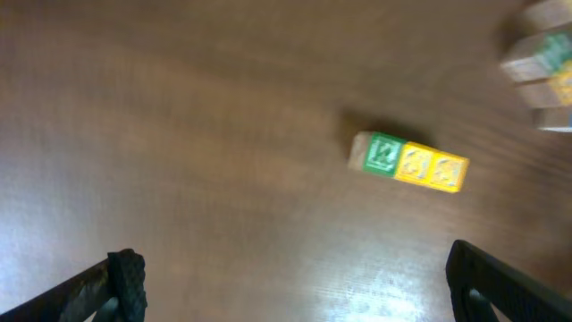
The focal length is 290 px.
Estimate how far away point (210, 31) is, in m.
0.235
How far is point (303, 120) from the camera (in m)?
0.254
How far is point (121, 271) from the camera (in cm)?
8.6
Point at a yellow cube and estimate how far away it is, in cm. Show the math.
Position in the image: (448, 170)
Endpoints: (441, 189), (453, 154)
Size in the image = √((453 - 441)² + (189 - 154)²) = 37 px
Actual size ≈ 3.1 cm
Depth = focal length · actual size / size in the image = 290 · 3.1 / 37 = 24.3 cm
